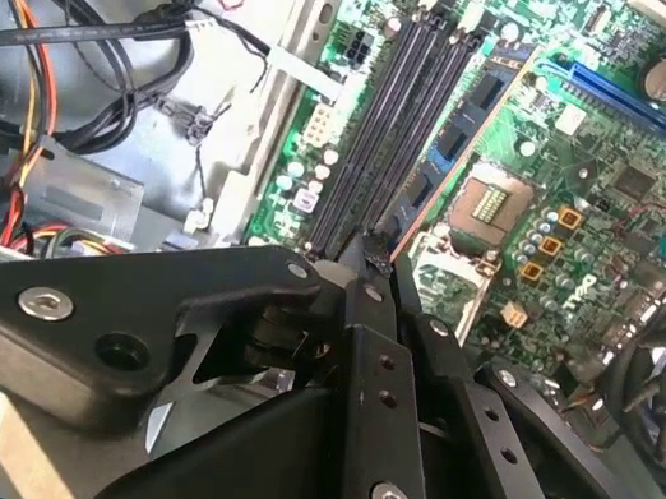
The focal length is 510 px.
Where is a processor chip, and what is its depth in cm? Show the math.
Position in the image: (490, 204)
Endpoints: (473, 235), (508, 174)
Span in pixels = √((508 - 473)² + (235 - 174)²) = 70 px
Real span ≈ 3.9 cm
Depth = focal length · real span / span in pixels = 510 · 3.9 / 70 = 28.4 cm
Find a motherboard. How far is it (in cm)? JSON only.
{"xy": [555, 151], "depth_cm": 27.4}
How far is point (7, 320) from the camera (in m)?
0.065
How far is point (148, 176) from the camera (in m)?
0.294
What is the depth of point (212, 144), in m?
0.285
